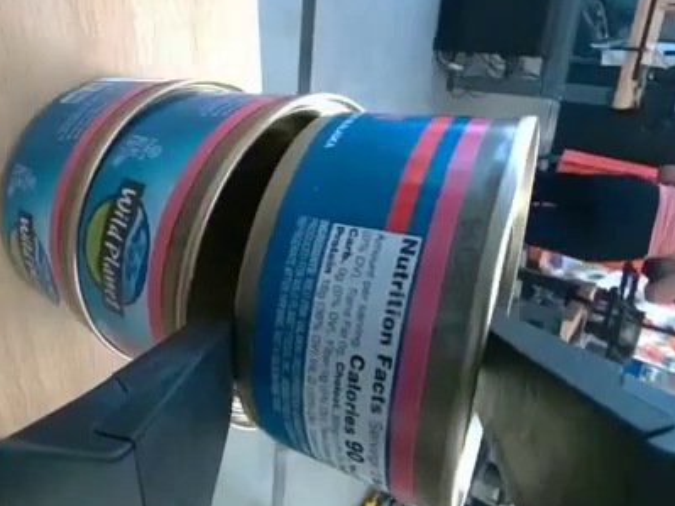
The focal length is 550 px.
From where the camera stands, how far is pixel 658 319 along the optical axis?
4054 mm

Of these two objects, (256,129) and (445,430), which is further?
(256,129)

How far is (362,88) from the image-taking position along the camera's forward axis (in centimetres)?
212.5

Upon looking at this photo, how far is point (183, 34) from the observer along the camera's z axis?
7.48 inches

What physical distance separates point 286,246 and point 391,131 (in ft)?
0.101

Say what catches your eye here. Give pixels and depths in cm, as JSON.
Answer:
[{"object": "top can", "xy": [389, 302], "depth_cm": 9.2}]

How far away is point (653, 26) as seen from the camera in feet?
7.850

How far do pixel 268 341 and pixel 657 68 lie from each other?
2963 mm

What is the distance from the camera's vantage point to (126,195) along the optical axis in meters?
0.119

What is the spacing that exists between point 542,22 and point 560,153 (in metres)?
2.004

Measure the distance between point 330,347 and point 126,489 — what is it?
4.6 centimetres

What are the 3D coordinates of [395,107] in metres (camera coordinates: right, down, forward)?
(0.244, -0.628, 2.372)

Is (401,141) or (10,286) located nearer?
(401,141)

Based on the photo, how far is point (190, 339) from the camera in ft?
0.281

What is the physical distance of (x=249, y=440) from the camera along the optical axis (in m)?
2.149

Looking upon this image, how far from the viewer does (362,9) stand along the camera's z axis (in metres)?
1.980

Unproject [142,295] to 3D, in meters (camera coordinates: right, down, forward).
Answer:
(-0.041, 0.009, 0.115)

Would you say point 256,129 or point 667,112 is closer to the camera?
point 256,129
